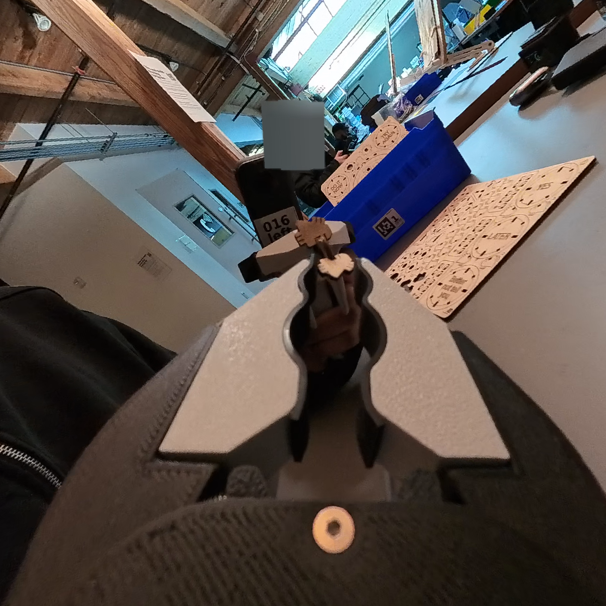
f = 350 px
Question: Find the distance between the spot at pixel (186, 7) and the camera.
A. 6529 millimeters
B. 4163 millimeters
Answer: B

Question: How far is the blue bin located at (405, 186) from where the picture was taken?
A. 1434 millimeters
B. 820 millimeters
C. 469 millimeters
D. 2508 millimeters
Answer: C

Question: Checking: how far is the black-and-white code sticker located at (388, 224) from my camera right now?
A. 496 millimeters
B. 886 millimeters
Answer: A

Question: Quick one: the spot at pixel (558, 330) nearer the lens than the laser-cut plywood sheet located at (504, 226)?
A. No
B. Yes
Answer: B

